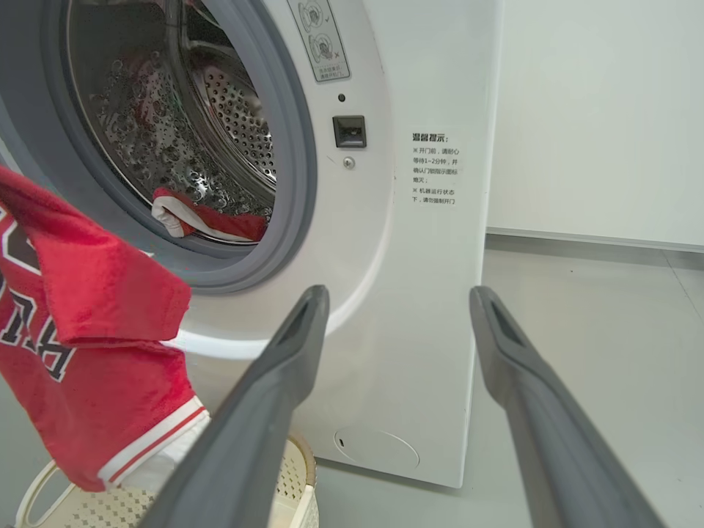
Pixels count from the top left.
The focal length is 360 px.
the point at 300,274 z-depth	33.8 cm.
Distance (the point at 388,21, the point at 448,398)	31.2 cm.
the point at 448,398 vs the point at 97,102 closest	The point at 448,398.
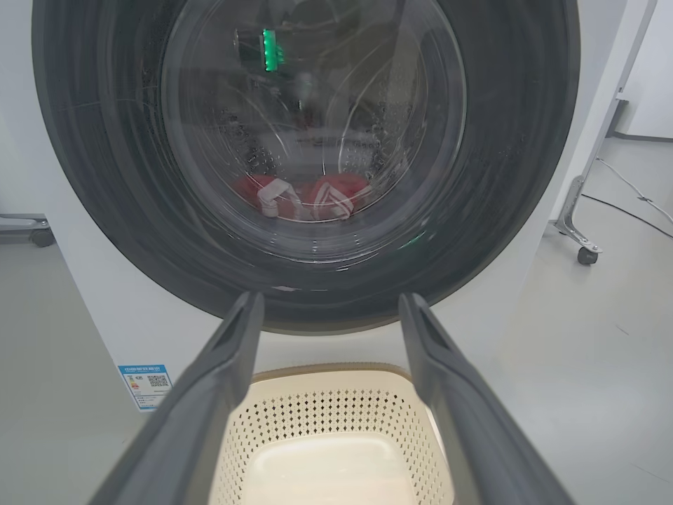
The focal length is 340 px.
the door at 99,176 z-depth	30.2 cm.
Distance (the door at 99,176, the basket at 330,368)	36.0 cm.
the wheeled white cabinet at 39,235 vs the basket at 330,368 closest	The basket.
